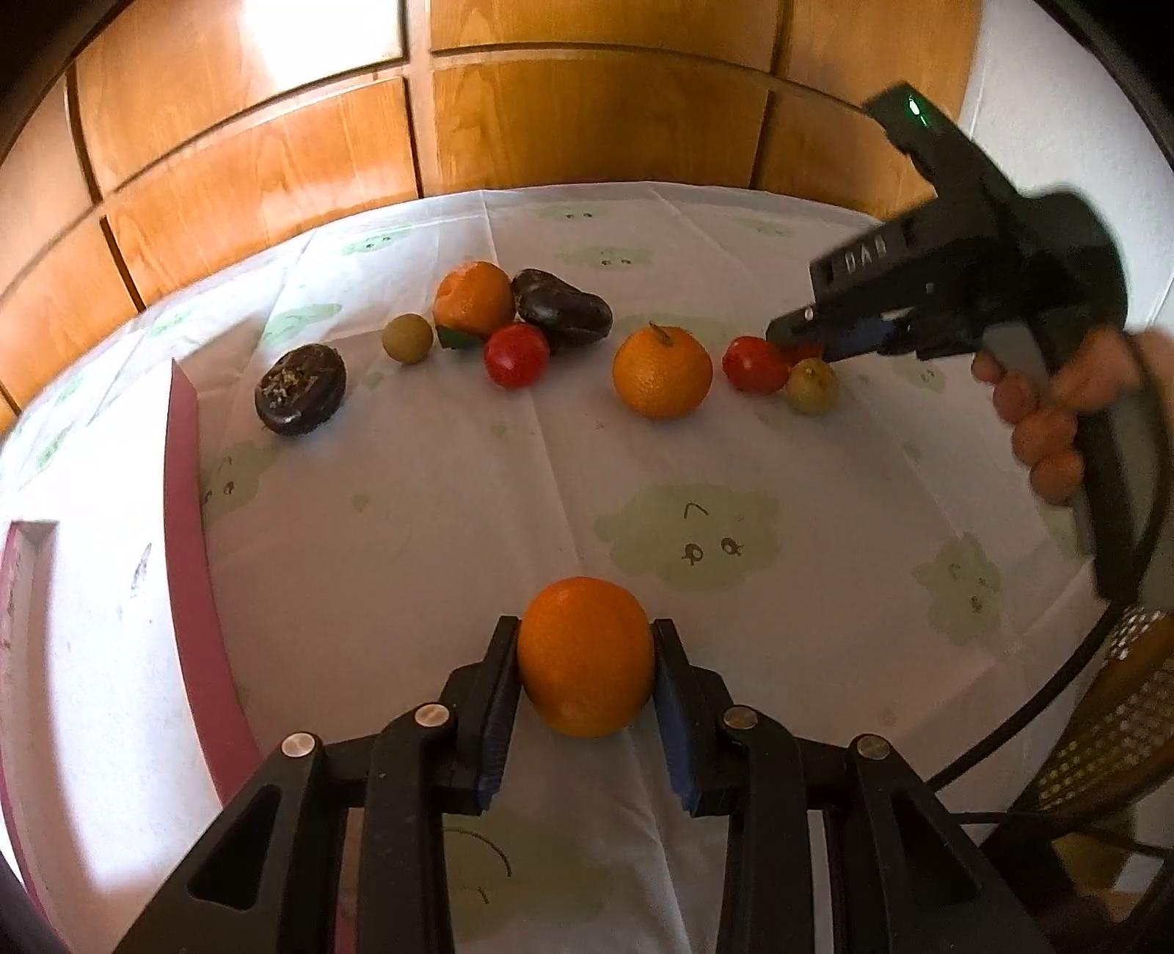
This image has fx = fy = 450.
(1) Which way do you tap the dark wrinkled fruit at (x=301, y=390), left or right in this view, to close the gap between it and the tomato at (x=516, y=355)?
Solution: Right
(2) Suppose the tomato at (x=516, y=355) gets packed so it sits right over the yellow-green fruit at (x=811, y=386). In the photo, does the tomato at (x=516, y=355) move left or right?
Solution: Right
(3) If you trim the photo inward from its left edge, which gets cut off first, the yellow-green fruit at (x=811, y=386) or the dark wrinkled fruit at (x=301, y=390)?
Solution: The dark wrinkled fruit
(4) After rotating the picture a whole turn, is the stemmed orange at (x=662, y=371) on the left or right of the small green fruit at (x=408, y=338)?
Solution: Right
